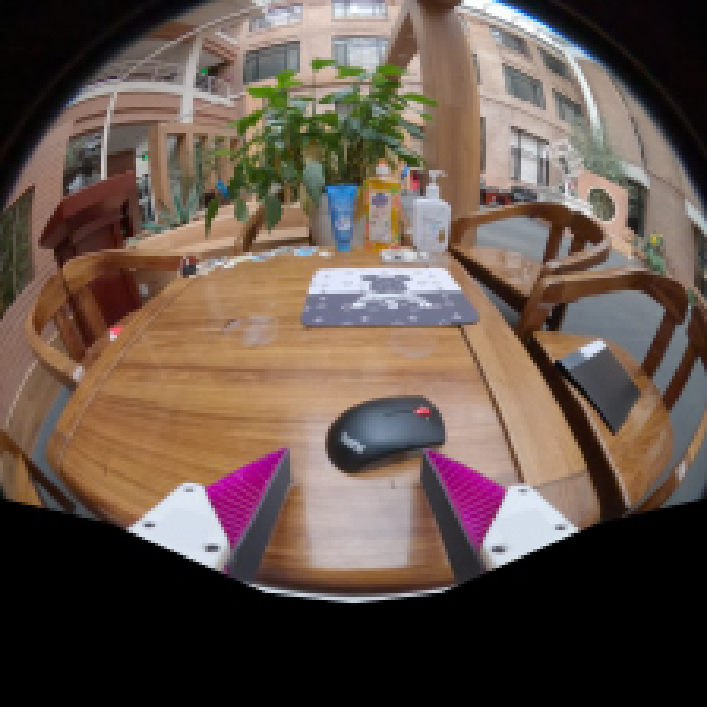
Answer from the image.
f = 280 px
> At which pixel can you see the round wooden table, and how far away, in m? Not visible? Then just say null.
[190, 396], 0.267 m
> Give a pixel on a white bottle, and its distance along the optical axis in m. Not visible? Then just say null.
[427, 225], 0.565 m
